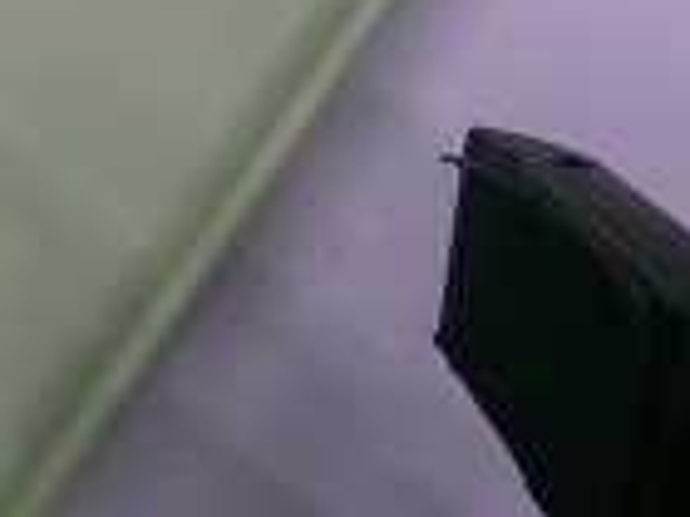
Question: What is the depth value of the point at <174, 396>?
Answer: Roughly 12.5 centimetres.

Question: How far is the point at <406, 440> from me, looking through this camera?
Answer: Roughly 12.9 centimetres from the viewpoint.

Question: Check: the point at <643, 120> nearer than 9 centimetres to camera? Answer yes or no.
Answer: no

Question: Which of the point at <510, 352> and the point at <96, 307> is at the front, depth-wise?
Answer: I'd say the point at <510, 352>.

Question: Guess how far the point at <71, 283> is from the lens.
Answer: Looks like 12.6 centimetres.

Question: How far would I have to move to get from the point at <510, 352> to the point at <643, 120> in a straight line?
Answer: They're about 5.8 centimetres apart.

Question: If I'm looking through this camera, how far away is the point at <179, 273>?
Answer: The point at <179, 273> sits about 12.8 centimetres away.

